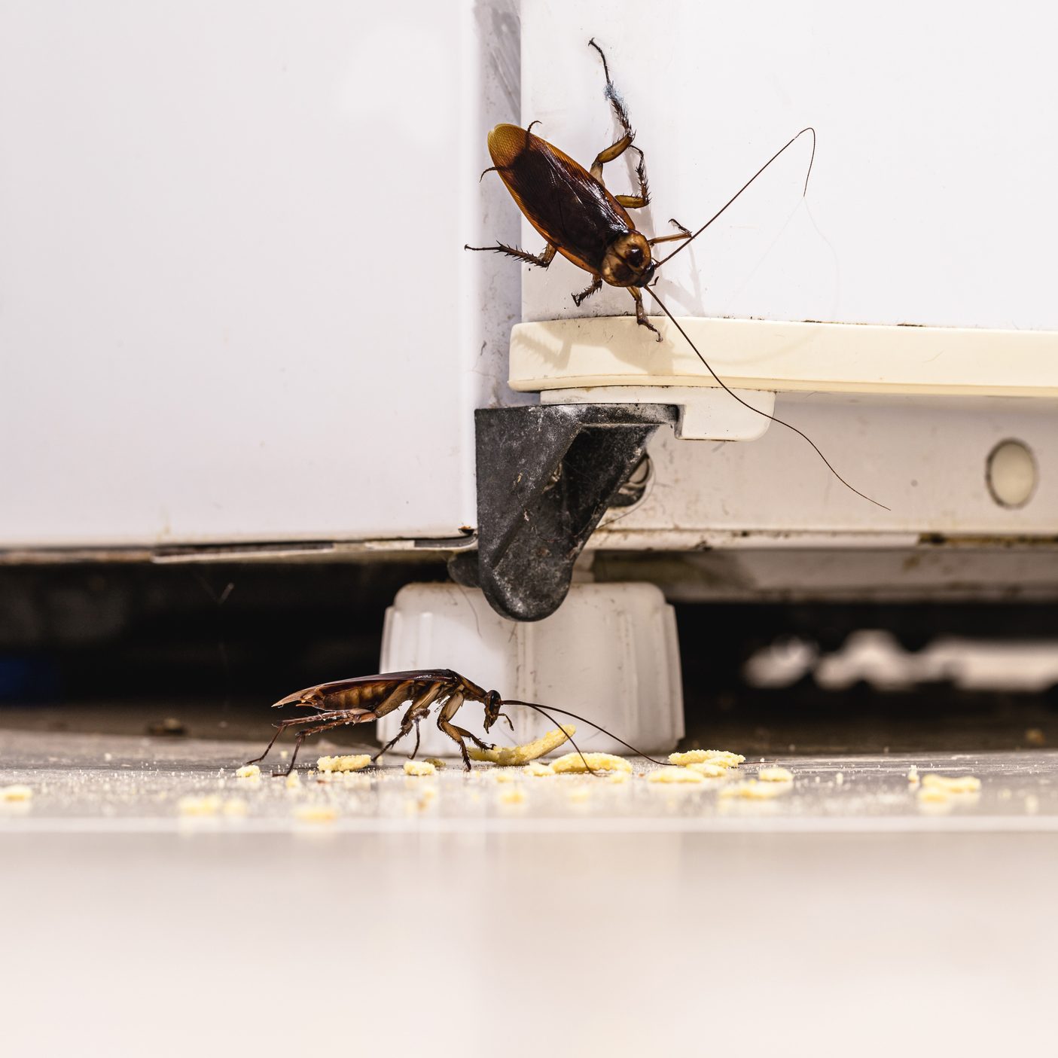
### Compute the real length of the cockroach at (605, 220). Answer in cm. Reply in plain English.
The actual length of the cockroach at (605, 220) is close to 9.0cm.

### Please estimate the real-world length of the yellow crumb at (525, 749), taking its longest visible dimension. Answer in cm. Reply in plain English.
The object referred to as the yellow crumb at (525, 749) is roughly 1.9cm long.

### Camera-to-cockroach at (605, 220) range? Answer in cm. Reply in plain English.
Measured from the camera, the cockroach at (605, 220) is 28.9cm away.

